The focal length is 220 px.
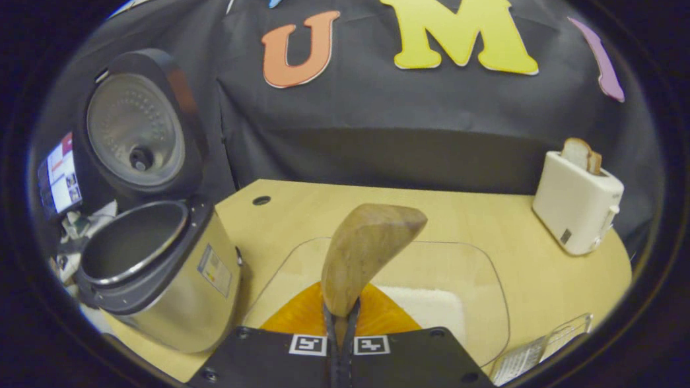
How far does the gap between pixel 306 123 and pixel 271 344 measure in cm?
67.1

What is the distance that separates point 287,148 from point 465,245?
2.097 feet

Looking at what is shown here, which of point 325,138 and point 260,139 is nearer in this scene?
point 325,138

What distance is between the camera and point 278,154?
0.755 meters

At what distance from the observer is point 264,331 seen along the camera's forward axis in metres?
0.068

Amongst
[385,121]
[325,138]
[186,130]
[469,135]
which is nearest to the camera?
[186,130]

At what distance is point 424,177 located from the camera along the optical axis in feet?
1.841

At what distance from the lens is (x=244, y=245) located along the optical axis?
382 mm

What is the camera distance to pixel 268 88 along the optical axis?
66.0 cm

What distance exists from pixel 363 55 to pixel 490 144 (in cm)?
41.5

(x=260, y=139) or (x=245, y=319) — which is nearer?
(x=245, y=319)

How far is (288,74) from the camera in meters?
0.604

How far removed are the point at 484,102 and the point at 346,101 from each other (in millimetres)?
365

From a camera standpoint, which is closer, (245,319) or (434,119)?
(245,319)

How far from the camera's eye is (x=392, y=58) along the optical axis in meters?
0.442

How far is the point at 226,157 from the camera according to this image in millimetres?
931

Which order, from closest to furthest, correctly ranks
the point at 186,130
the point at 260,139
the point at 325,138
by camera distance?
1. the point at 186,130
2. the point at 325,138
3. the point at 260,139

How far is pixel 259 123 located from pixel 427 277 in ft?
2.547

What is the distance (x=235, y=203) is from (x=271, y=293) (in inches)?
16.07

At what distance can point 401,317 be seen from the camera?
8.8 centimetres

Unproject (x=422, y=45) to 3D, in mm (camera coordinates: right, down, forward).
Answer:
(193, -414, 385)

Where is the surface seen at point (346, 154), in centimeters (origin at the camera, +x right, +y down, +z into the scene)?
(0.7, -13.3, 63.5)

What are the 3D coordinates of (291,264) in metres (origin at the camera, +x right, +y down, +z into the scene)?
(-0.085, 0.128, 0.322)
